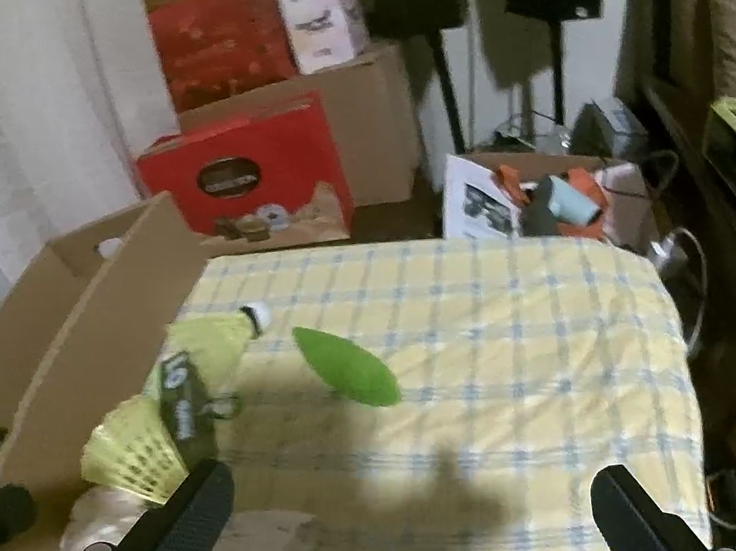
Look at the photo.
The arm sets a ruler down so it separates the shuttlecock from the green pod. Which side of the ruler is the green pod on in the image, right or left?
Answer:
right
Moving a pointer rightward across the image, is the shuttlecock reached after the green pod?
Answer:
no
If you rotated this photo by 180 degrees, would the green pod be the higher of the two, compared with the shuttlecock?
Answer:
no
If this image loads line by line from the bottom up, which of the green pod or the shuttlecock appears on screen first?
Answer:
the shuttlecock
